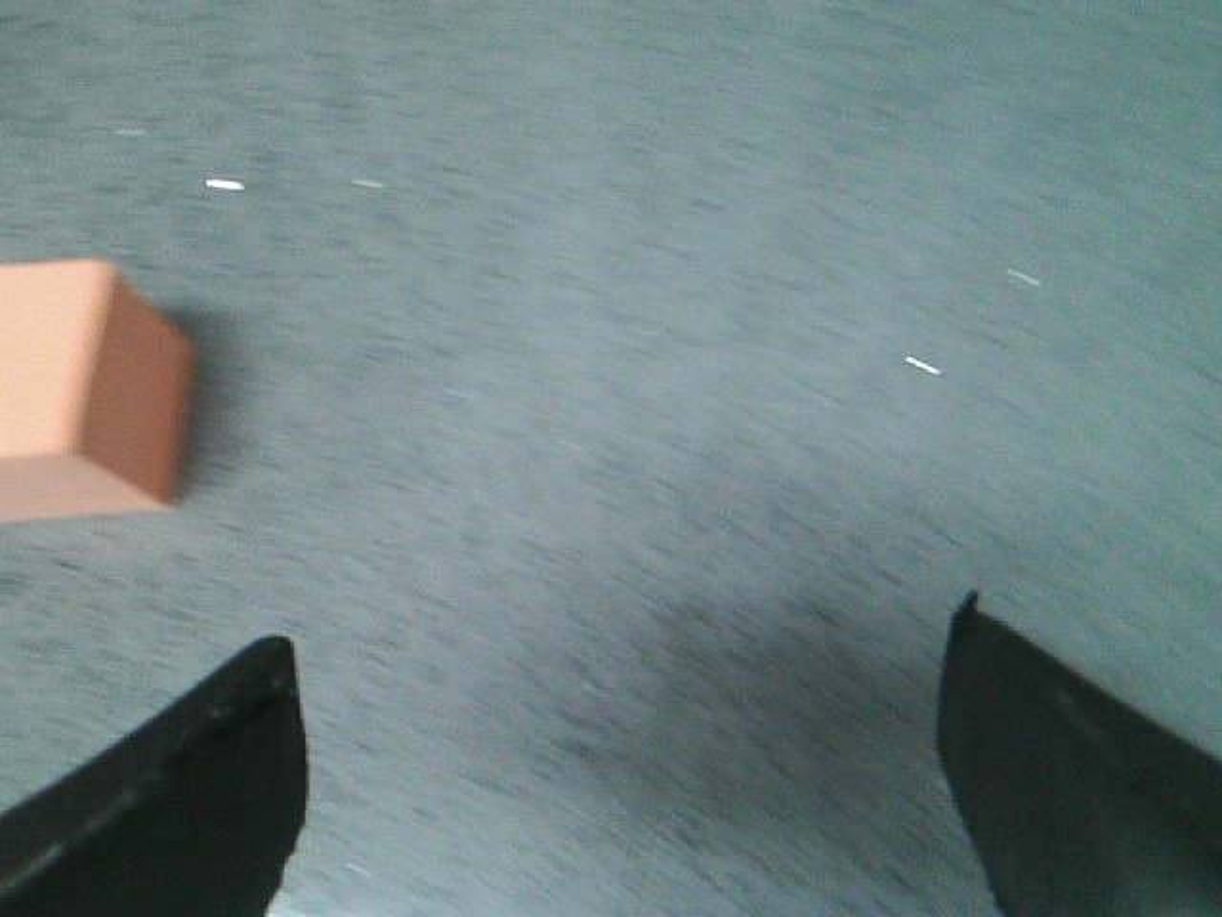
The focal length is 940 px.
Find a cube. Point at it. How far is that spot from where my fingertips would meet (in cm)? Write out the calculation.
Where the fingertips would meet: at (628, 694), depth ≈ 11.7 cm
Cube: at (96, 367), depth ≈ 26.8 cm
Forward = object depth − fingertip depth = 26.8 − 11.7 = 15.1 cm
Right of the fingertips ≈ -14.6 cm
Down from the fingertips ≈ -5.1 cm
Total distance = √(forward² + right² + down²) = √(15.1² + (-14.6)² + (-5.1)²) = 21.6 cm
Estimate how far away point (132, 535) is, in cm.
30.5
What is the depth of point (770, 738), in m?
0.286
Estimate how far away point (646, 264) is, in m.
0.344
